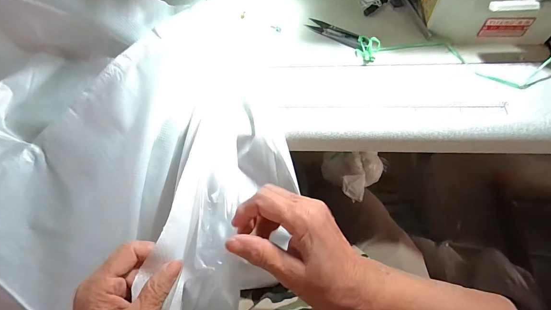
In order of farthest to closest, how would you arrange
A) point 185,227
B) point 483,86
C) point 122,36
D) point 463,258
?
point 463,258 > point 122,36 > point 483,86 > point 185,227

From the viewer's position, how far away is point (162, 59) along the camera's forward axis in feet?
1.139

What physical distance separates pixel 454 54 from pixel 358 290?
12.55 inches

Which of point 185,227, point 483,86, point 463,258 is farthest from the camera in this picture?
point 463,258

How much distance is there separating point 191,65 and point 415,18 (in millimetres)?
308

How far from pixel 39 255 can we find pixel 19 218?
0.165 feet

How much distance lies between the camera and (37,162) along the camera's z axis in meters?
0.362

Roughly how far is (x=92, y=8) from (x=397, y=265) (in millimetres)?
533

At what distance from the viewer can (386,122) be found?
34.6 centimetres

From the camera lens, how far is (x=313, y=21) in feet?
1.384

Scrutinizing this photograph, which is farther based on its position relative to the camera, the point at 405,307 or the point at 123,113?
the point at 123,113

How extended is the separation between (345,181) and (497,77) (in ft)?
0.815

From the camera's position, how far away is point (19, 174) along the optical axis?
1.157 ft

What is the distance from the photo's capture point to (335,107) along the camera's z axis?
361 millimetres

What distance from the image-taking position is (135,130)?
34.8 cm

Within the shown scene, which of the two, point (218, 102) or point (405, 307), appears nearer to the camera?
point (405, 307)

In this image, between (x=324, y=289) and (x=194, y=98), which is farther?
(x=194, y=98)

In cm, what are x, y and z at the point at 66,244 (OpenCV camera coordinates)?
(-25.7, 11.0, 36.6)

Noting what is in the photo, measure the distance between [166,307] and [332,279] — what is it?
149mm

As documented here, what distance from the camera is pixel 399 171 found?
0.866 metres

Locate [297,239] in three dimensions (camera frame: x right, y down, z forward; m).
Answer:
(0.017, 0.063, 0.224)

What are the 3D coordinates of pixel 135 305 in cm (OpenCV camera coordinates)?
(-11.0, 11.9, 23.6)

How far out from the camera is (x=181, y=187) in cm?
28.1
